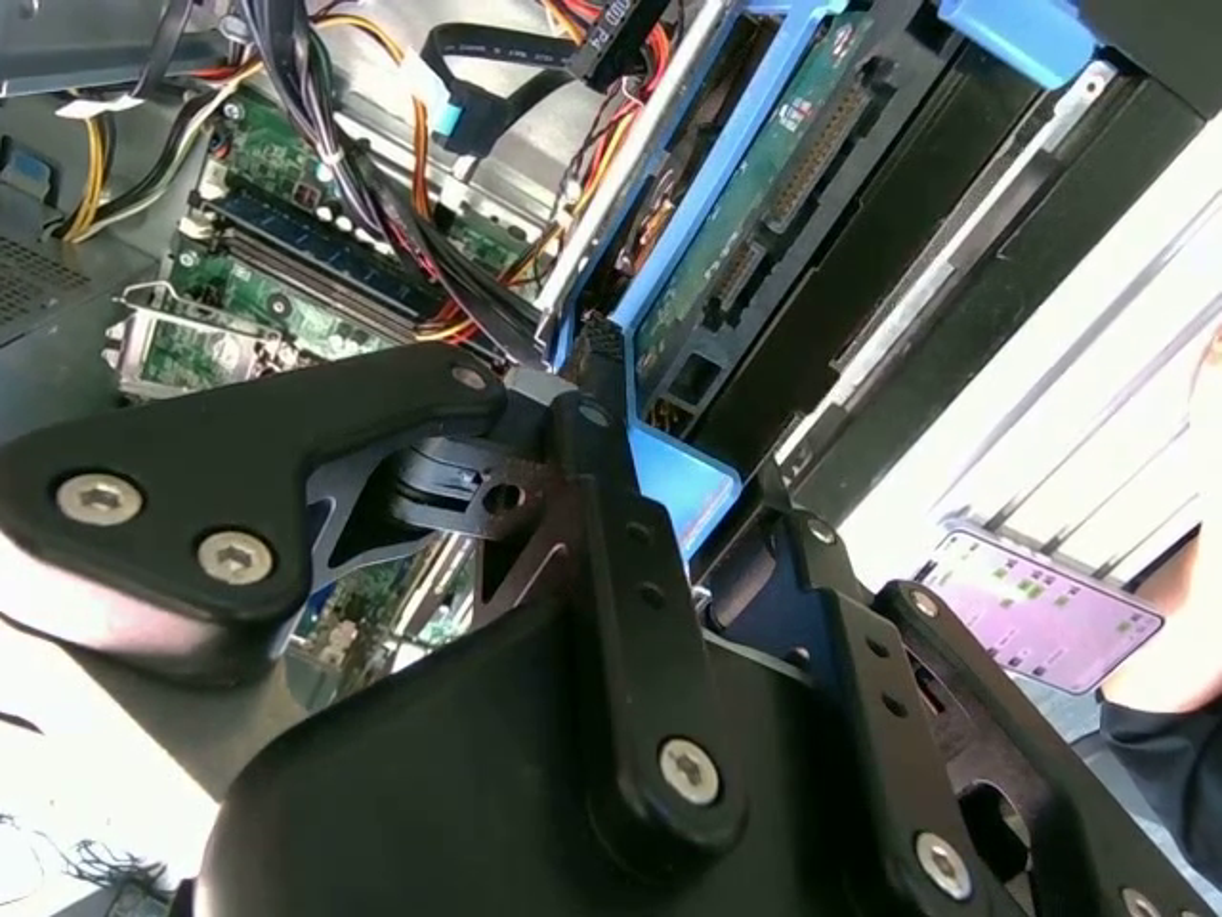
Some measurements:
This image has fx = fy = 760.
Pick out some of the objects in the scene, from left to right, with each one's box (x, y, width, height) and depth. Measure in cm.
1. black ribbon cable: [130, 0, 63, 99]; 23.9 cm
2. green circuit board: [170, 243, 221, 118]; 34.8 cm
3. green circuit board: [294, 558, 122, 82]; 44.2 cm
4. black ribbon cable: [420, 23, 157, 136]; 16.2 cm
5. purple phone: [920, 527, 243, 168]; 45.2 cm

